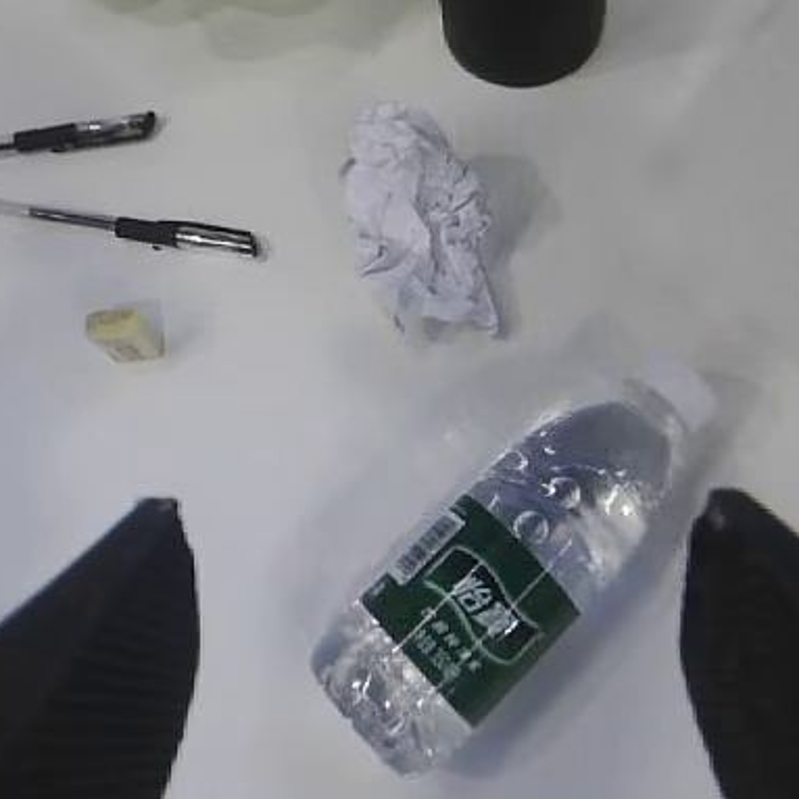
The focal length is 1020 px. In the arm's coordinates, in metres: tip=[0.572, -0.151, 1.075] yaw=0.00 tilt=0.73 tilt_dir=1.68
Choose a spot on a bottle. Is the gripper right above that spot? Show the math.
Bottle: pixel (501, 587)
Going straight down, the gripper lands at: (490, 587)
Error right in the image ≈ 0.004 m
Error up in the image ≈ 0.000 m
Image right, in the arm's axes = (cos(yaw), sin(yaw)) = (cos(0.00), sin(0.00)) = (1.000, 0.000)
Image up, in the arm's axes = (-sin(yaw), cos(yaw)) = (0.000, 1.000)
Move = error right × image right + error up × image up = 0.004 × (1.000, 0.000) + 0.000 × (0.000, 1.000) = (0.004, 0.000) m
New position = tip + move = (0.572, -0.151) + (0.004, 0.000) = (0.576, -0.151) m
Length of the move = √(0.004² + 0.000²) = 0.004 m
Lined up (within 0.02 m)? 0.004 < 0.02, so yes
